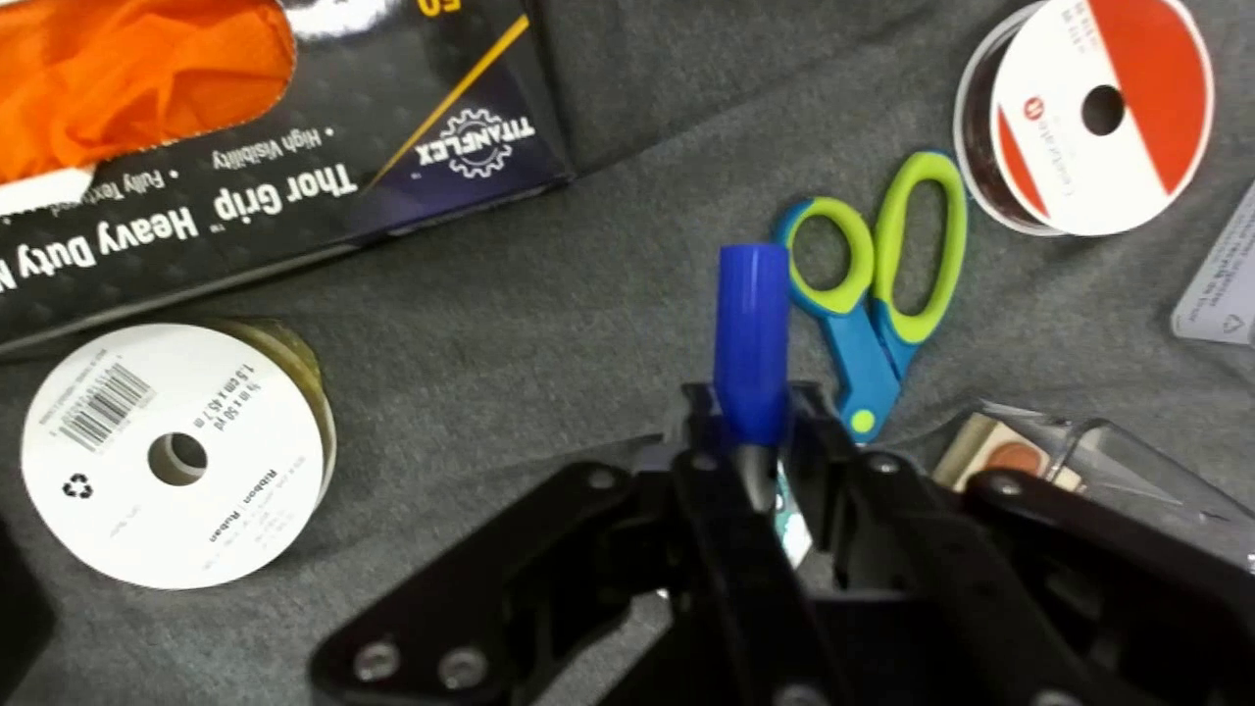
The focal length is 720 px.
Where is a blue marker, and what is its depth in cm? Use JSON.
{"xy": [753, 328], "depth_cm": 16.8}
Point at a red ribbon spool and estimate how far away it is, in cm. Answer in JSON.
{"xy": [1107, 119], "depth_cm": 29.1}
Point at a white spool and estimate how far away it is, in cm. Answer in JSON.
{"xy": [175, 462], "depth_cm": 26.7}
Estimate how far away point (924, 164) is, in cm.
29.8
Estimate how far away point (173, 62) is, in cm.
20.0
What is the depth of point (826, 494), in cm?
14.0
